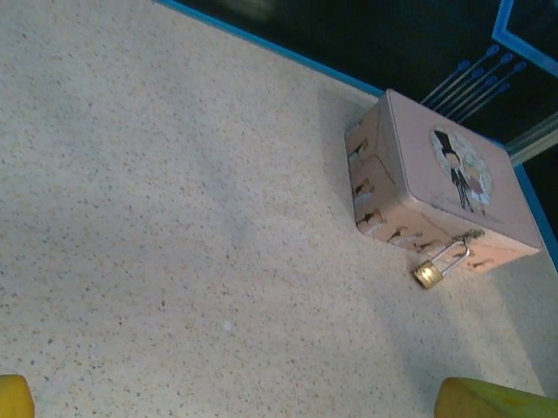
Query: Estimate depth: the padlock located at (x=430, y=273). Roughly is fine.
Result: By my estimate, the padlock located at (x=430, y=273) is 51 centimeters from the camera.
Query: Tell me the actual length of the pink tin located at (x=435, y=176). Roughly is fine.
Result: The true length of the pink tin located at (x=435, y=176), not its pixel size, is 28 centimeters.
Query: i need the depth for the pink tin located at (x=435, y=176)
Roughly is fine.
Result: The camera sees the pink tin located at (x=435, y=176) at a depth of 48 centimeters.
